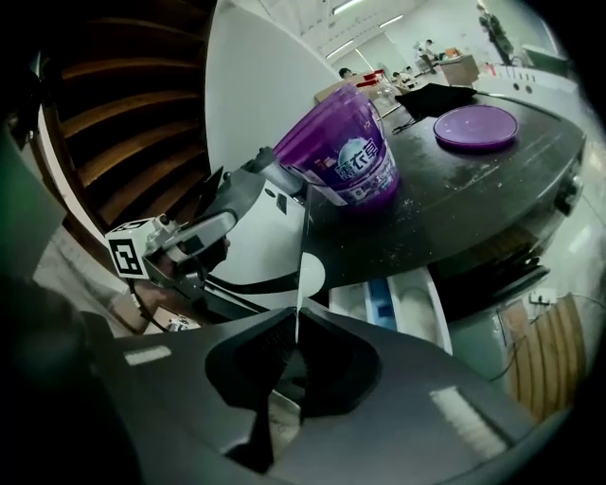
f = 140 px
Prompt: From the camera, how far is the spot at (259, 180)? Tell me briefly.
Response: The depth of the spot at (259, 180) is 58.4 centimeters.

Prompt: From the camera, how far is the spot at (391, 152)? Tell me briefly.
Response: The depth of the spot at (391, 152) is 25.6 centimeters.

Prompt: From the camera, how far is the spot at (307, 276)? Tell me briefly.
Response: The depth of the spot at (307, 276) is 13.8 centimeters.

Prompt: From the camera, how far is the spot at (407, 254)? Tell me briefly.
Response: The depth of the spot at (407, 254) is 13.9 centimeters.

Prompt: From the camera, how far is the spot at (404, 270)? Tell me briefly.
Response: The depth of the spot at (404, 270) is 13.2 centimeters.

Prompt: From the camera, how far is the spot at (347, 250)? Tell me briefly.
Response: The depth of the spot at (347, 250) is 21.0 centimeters.

